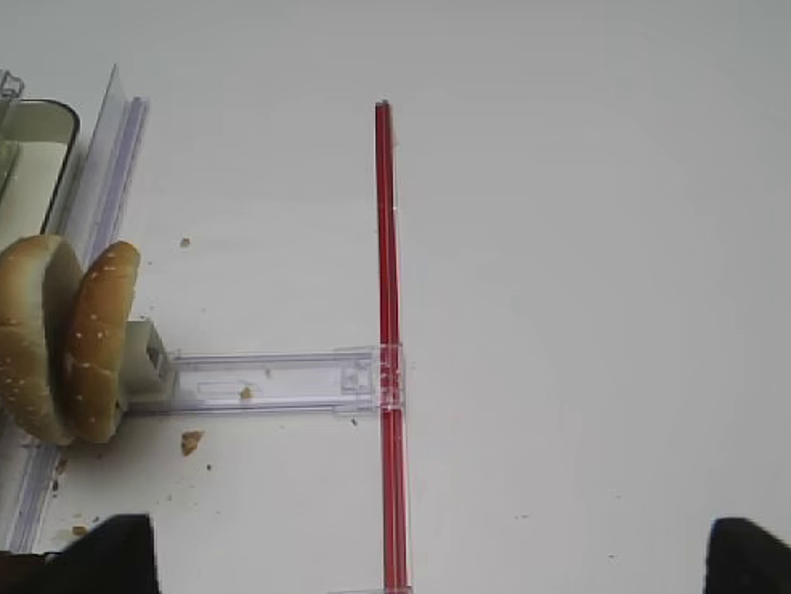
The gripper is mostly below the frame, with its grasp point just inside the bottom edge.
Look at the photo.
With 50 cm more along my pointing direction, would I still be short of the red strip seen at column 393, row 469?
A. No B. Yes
A
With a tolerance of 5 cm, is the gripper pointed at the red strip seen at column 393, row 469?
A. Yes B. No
B
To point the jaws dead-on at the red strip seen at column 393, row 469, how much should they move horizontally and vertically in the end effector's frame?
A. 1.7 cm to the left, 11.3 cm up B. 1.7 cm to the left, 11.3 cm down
B
